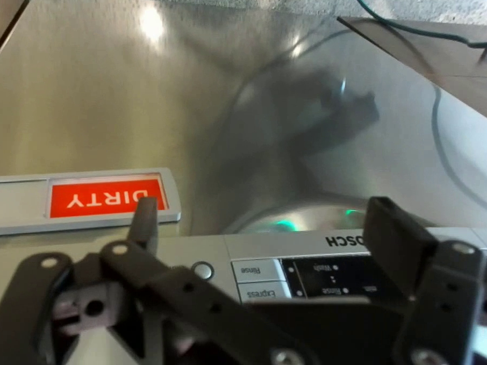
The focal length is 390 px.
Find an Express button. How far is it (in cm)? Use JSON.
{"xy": [263, 290], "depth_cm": 21.8}
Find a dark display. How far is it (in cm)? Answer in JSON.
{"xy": [323, 274], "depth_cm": 23.2}
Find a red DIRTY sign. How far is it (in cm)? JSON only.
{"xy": [97, 198], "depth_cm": 27.1}
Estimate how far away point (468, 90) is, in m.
0.563
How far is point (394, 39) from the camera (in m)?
0.729
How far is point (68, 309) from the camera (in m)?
0.108
